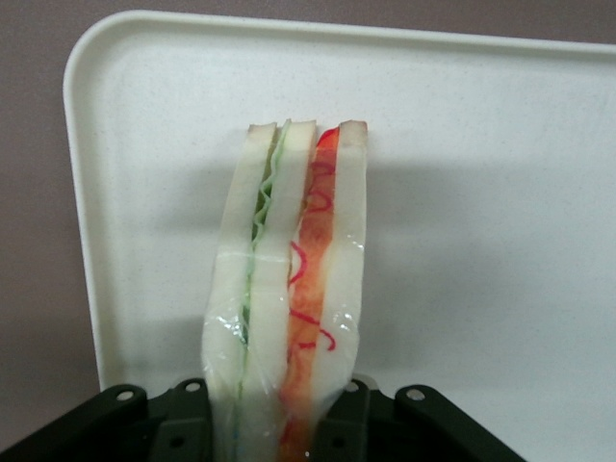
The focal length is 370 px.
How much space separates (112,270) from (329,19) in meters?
0.152

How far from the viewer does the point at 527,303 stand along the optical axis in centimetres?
20.0

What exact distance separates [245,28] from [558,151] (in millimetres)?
154

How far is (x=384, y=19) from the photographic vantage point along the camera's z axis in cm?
15.9

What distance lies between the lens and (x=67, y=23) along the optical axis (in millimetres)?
154

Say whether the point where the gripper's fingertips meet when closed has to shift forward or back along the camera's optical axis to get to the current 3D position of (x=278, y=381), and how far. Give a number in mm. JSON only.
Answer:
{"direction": "back", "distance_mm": 59}

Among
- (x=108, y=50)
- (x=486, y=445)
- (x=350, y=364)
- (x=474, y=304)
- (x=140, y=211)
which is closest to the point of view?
(x=486, y=445)

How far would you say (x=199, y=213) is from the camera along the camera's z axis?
6.87 inches

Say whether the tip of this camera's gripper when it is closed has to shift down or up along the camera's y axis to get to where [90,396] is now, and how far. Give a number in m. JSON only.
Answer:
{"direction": "down", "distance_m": 0.035}

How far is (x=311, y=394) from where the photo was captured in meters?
0.103

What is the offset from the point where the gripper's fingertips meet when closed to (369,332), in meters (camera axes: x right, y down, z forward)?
(0.043, -0.001, 0.035)

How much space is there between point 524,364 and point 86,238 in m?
0.238

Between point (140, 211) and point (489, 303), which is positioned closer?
point (140, 211)

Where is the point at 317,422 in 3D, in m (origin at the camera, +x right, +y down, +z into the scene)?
(0.002, 0.048, 0.096)

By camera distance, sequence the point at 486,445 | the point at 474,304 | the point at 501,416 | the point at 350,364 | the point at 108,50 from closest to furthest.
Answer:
1. the point at 486,445
2. the point at 350,364
3. the point at 108,50
4. the point at 474,304
5. the point at 501,416

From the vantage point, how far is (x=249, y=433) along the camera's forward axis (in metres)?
0.100

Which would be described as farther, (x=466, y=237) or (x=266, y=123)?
(x=466, y=237)

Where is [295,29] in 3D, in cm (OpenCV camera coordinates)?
(-0.6, -8.4, 15.1)

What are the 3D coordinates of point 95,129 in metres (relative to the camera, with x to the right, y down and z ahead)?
(-0.093, -0.046, 0.161)

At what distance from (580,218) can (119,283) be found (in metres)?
0.232

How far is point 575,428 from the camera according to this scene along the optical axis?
0.742 ft

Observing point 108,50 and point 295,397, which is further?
point 108,50

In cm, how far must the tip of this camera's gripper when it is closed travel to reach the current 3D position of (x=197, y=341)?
5.5

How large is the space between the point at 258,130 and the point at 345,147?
0.121 feet

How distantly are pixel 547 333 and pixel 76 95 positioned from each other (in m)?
0.259

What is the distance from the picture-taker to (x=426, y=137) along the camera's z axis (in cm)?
17.1

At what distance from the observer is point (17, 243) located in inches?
7.00
